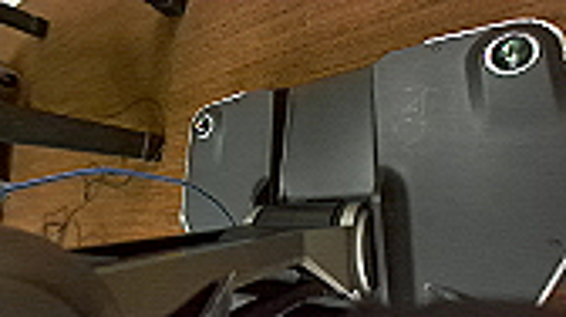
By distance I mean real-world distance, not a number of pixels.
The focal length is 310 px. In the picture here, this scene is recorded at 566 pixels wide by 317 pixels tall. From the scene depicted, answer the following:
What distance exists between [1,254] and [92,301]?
32mm

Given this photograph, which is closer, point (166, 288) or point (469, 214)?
point (166, 288)

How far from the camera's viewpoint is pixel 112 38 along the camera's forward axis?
1.22m

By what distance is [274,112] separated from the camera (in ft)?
1.92

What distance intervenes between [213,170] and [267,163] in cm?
13.7

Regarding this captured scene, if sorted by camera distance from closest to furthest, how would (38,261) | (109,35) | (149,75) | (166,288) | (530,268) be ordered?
(38,261) → (166,288) → (530,268) → (149,75) → (109,35)

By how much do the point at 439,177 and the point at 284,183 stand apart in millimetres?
260

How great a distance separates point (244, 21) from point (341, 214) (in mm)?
709

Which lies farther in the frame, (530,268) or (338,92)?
(338,92)

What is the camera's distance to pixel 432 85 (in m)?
0.44

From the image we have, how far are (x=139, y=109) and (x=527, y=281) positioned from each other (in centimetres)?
103.7

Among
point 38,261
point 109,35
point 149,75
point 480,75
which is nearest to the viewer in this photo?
point 38,261

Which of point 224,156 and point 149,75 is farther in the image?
point 149,75

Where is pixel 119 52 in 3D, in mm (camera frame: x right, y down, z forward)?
(-579, -377, 1078)

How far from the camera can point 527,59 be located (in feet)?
1.24

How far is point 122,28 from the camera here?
3.744 ft

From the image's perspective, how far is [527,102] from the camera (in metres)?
0.38

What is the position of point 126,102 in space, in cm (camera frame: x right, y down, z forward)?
(-53.1, -18.8, 103.3)

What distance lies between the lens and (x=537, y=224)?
1.160 feet

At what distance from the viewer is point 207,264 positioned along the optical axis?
0.652ft

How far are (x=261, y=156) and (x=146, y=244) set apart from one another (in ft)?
1.10

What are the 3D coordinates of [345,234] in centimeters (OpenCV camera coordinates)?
(7.4, 9.0, 35.7)

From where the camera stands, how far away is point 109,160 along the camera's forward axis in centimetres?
113.2
